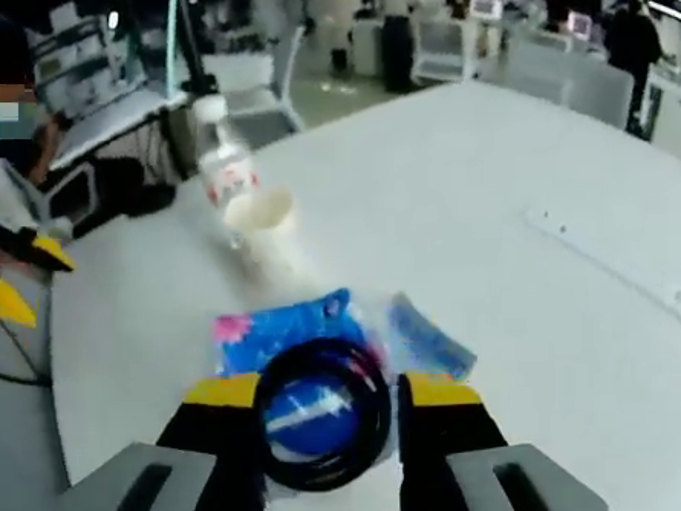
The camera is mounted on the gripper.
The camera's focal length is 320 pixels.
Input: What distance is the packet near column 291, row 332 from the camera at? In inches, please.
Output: 10.3
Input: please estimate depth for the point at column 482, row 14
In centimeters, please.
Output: 227.8
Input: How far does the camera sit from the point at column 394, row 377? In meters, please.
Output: 0.232
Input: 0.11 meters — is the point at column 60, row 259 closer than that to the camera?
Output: No
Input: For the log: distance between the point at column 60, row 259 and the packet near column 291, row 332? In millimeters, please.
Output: 221
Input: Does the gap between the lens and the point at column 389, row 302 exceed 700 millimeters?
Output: No
